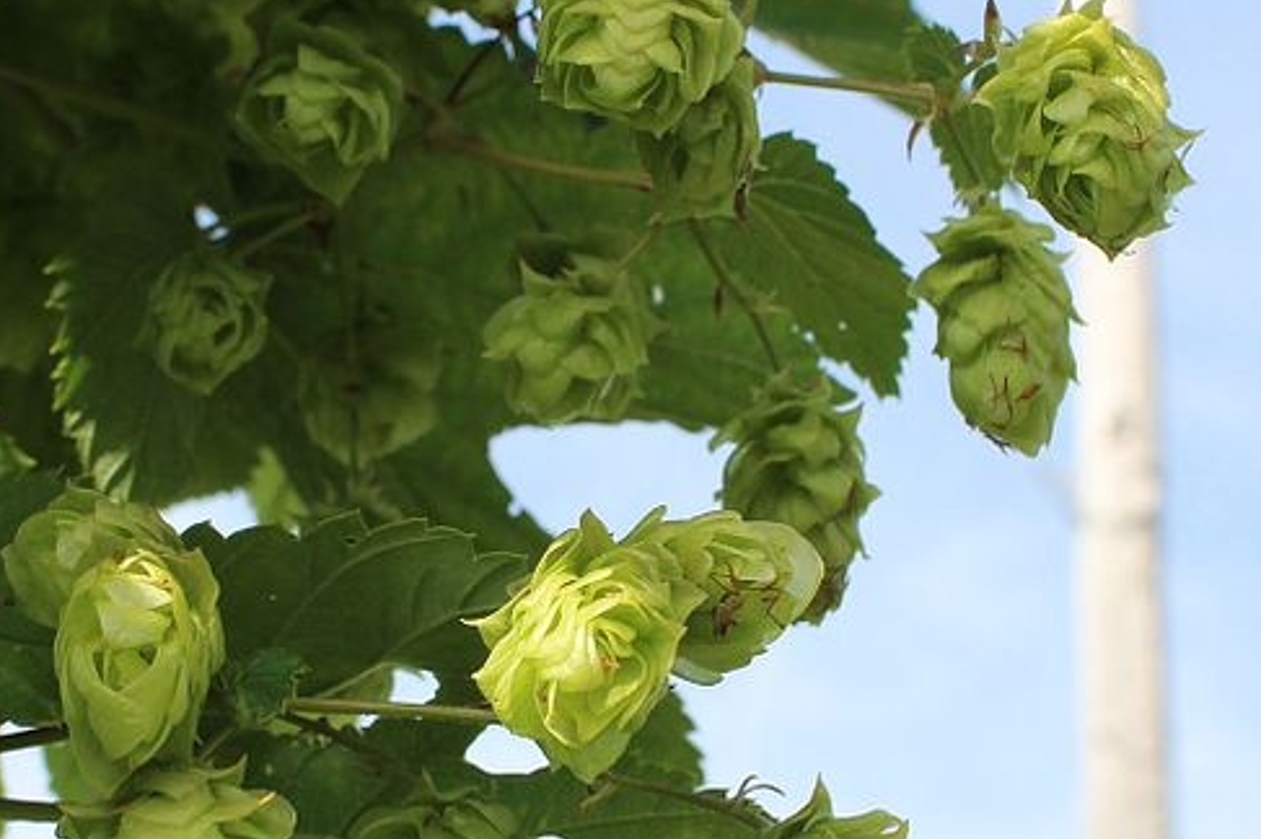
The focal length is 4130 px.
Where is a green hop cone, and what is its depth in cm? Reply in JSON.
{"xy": [586, 646], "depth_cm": 57.3}
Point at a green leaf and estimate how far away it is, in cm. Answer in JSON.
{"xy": [340, 589], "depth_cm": 64.4}
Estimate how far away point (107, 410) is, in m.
0.755
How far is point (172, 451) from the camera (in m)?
0.758
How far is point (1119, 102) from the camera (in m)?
0.634
